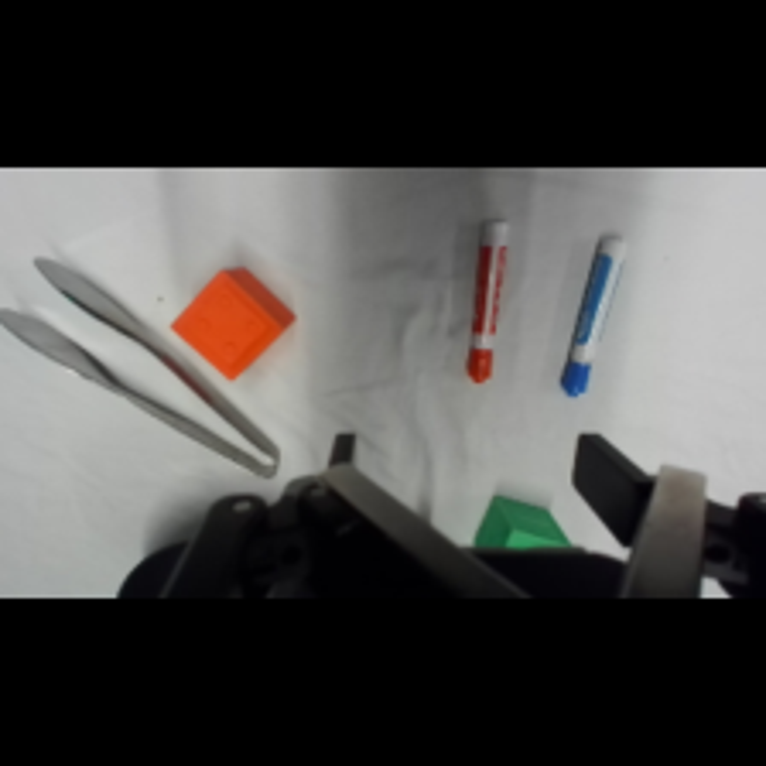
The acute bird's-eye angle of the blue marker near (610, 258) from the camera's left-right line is 81 degrees.
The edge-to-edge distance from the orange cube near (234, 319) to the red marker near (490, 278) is 145 mm.
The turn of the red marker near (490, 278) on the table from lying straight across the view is 88 degrees.
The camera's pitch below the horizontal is 73 degrees.
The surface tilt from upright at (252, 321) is 88 degrees.
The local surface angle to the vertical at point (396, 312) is 90 degrees.
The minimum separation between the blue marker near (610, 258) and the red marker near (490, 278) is 62 mm.
